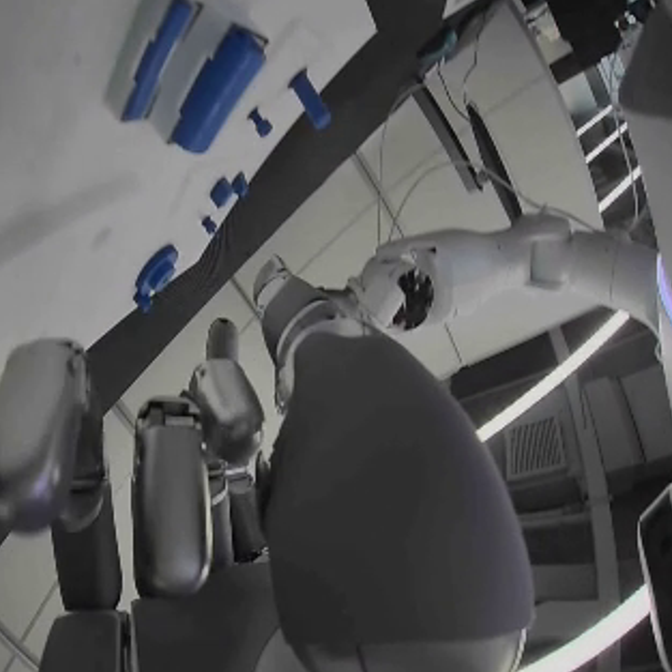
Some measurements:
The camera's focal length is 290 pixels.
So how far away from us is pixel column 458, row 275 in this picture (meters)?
0.429
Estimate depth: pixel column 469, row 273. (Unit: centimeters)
43.5
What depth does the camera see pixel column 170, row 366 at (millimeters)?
1156
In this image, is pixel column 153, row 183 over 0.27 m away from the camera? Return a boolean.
False
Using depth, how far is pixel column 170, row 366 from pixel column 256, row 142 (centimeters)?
111.9
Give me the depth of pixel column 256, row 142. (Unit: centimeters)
29.2
